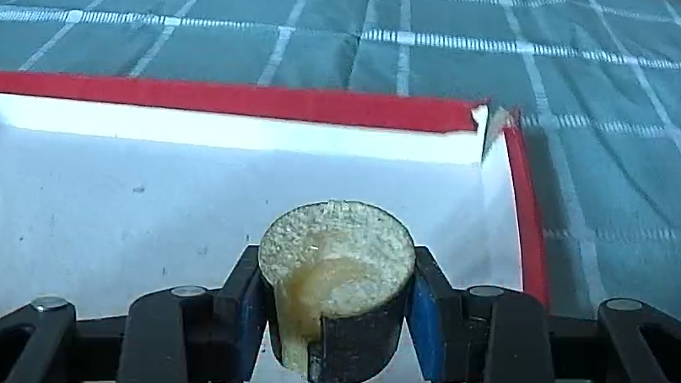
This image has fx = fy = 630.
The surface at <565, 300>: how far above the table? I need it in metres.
0.000 m.
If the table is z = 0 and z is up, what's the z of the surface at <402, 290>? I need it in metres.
0.106 m.
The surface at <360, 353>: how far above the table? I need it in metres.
0.091 m.
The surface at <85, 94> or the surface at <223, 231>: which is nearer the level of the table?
The surface at <223, 231>.
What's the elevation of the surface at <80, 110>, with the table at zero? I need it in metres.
0.017 m.
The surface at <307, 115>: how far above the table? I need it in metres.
0.024 m.
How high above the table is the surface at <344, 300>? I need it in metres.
0.105 m.
